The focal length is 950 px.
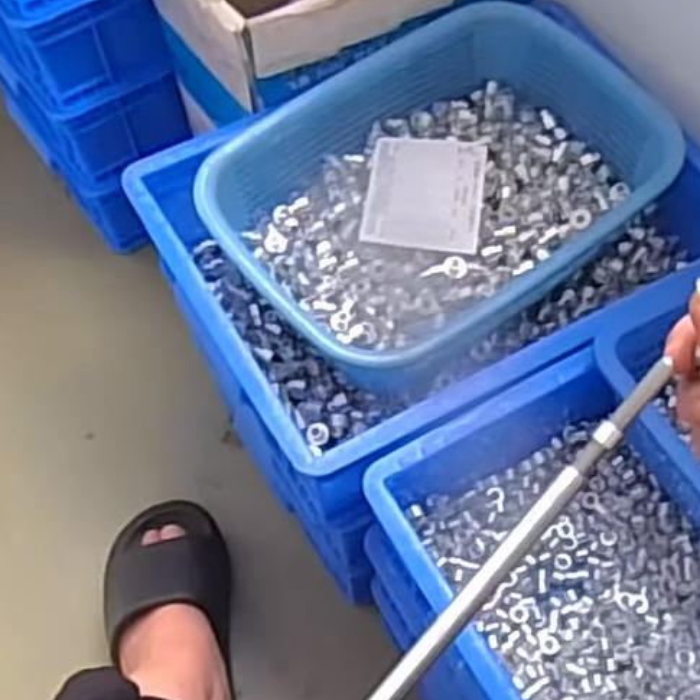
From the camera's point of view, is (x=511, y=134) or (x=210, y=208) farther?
(x=511, y=134)

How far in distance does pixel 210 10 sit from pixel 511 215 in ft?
0.897

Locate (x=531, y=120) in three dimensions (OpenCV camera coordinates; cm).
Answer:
(15.9, -19.7, 83.5)

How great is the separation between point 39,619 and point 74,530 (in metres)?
0.090

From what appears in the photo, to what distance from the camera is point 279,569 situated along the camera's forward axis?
0.953 metres

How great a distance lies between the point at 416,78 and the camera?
0.830 metres

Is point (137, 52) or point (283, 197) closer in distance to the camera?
point (283, 197)

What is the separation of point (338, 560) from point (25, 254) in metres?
0.575

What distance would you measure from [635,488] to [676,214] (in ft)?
0.812

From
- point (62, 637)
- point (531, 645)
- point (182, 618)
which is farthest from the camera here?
point (62, 637)

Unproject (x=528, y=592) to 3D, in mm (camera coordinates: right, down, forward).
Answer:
(131, 177, 670)

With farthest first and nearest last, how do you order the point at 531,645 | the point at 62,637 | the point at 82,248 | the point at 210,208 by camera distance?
1. the point at 82,248
2. the point at 62,637
3. the point at 210,208
4. the point at 531,645

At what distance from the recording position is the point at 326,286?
74.5 centimetres

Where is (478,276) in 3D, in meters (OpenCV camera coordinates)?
(0.100, -0.055, 0.730)

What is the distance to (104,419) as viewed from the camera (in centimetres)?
101.6

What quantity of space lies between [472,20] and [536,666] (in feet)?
1.729

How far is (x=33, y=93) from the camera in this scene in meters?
0.964

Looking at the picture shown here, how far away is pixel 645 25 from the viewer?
789 mm

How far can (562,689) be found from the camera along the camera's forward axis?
60.6 centimetres

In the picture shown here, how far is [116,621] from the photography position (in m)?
0.814

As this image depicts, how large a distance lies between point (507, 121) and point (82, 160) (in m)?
0.444

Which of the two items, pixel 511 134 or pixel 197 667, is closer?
pixel 197 667

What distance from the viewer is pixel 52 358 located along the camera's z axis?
3.477ft
